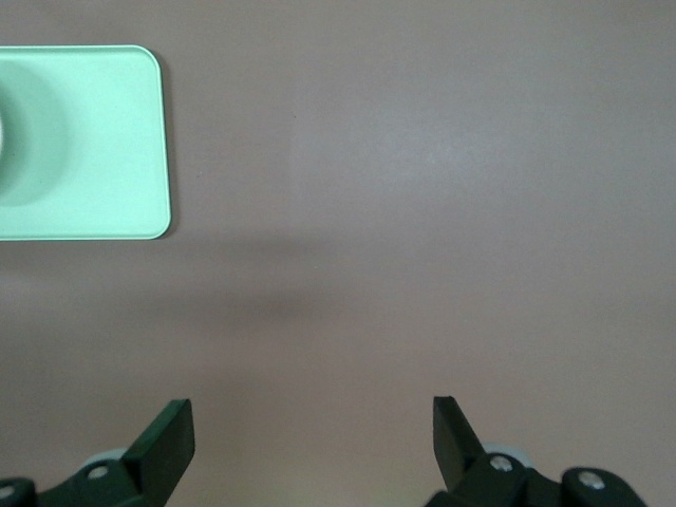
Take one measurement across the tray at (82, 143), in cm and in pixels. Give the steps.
Actual span ≈ 26.7 cm
Edge pixels: (85, 47), (85, 239)
Span in pixels = 239 - 47 = 192 px
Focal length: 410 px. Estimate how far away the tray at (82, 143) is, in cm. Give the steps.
Depth = focal length × actual span / span in pixels = 410 × 26.7 / 192 = 57.0 cm
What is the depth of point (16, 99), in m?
0.57
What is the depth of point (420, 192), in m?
0.58
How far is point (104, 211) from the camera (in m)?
0.59
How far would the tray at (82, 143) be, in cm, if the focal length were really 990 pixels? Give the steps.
Depth = focal length × actual span / span in pixels = 990 × 26.7 / 192 = 137.7 cm
